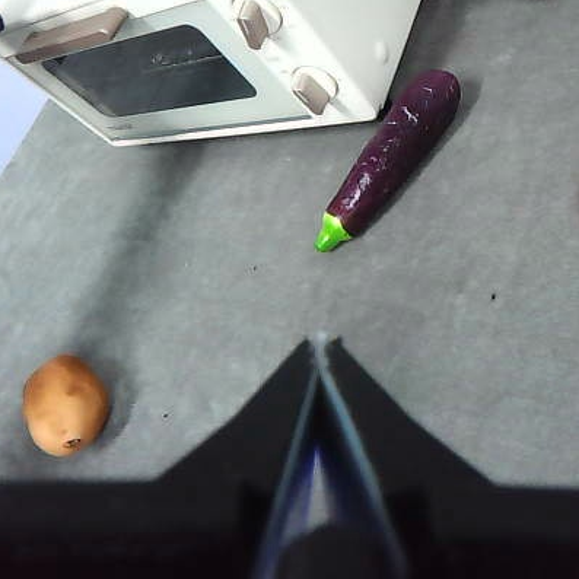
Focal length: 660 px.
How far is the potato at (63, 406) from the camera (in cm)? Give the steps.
True size: about 7.7 cm
Opposite edges: (35, 371), (92, 443)
Size in the image = sqrt((92 - 35)^2 + (443 - 371)^2) = 92 px
Depth = focal length * true size / size in the image = 660 * 7.7 / 92 = 55.2 cm
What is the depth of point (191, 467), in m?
0.08
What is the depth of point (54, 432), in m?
0.51
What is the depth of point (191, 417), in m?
0.51
